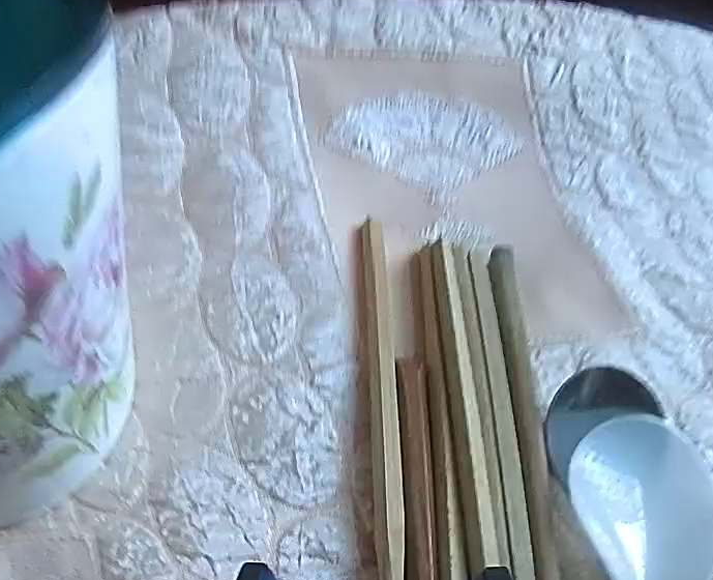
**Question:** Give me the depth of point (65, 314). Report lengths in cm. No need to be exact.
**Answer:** roughly 12 centimeters

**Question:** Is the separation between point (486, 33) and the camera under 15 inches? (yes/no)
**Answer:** yes

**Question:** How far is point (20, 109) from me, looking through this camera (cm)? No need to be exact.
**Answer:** roughly 9 centimeters

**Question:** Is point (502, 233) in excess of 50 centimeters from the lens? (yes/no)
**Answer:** no

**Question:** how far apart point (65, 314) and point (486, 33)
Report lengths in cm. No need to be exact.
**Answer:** roughly 22 centimeters

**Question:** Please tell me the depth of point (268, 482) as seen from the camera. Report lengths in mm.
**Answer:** roughly 160 millimeters

